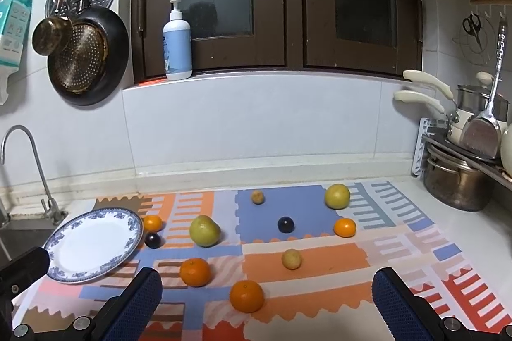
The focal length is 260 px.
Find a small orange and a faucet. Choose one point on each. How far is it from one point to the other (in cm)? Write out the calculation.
Small orange: pixel (246, 295), depth ≈ 27.3 cm
Faucet: pixel (53, 211), depth ≈ 44.5 cm
Gap across the image ≈ 49.0 cm
Depth gap = 44.5 - 27.3 = 17.2 cm
Straight-line distance = √(gap across the image² + depth gap²) = √(49.0² + 17.2²) = 51.9 cm
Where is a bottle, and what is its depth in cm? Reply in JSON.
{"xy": [177, 30], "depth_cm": 41.9}
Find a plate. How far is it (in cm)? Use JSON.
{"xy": [99, 239], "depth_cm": 39.1}
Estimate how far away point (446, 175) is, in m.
0.467
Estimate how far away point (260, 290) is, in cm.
28.2
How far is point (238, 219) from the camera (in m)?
0.462
